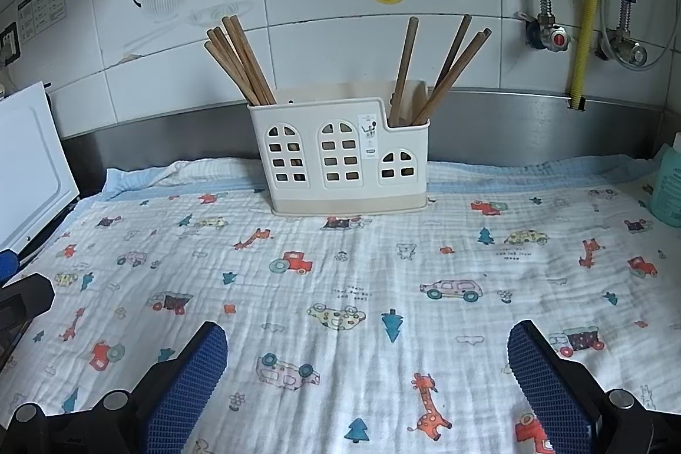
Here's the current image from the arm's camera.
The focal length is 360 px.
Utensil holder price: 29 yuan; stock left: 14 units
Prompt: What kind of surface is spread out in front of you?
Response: A patterned cloth

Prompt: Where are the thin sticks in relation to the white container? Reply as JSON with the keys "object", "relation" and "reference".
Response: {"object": "thin sticks", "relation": "in", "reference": "white container"}

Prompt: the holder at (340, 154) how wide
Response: The real-world width of the holder at (340, 154) is close to 18.8 cm.

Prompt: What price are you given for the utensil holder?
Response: The utensil holder's price is 29 yuan.

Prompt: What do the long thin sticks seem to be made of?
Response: Wood or bamboo

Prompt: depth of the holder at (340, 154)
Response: Relative to the camera, the holder at (340, 154) sits at a depth of 38.7 cm.

